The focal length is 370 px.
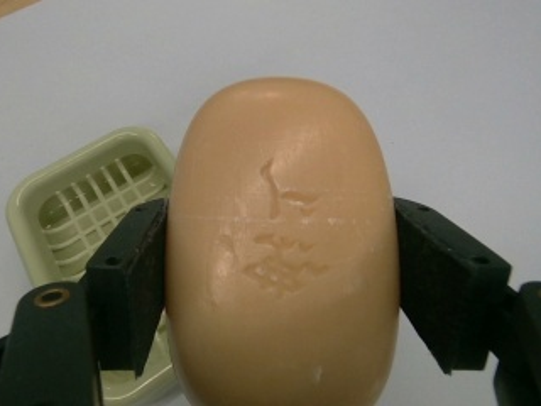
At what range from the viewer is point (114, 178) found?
0.636 feet

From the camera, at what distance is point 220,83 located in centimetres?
24.6

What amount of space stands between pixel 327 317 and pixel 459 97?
0.22 m

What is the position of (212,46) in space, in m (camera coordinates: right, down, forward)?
(-0.042, -0.112, 0.260)

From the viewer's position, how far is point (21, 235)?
0.16 meters

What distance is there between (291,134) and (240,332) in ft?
0.14

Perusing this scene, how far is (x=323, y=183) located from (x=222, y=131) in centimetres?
2.6

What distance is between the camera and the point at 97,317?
2.55 inches

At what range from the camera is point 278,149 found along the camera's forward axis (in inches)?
3.20

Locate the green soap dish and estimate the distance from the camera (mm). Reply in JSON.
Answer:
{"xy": [83, 210], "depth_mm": 187}

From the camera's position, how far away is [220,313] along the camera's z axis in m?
0.07

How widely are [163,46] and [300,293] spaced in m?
0.24

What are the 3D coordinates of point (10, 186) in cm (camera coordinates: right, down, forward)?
(-15.7, -1.0, 20.8)

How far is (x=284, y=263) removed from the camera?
2.95 inches

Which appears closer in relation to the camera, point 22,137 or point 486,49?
point 22,137

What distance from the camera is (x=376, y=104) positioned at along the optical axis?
0.24 m

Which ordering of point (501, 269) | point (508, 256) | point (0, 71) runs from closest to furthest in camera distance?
point (501, 269) < point (508, 256) < point (0, 71)

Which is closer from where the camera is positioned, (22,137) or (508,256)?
(508,256)
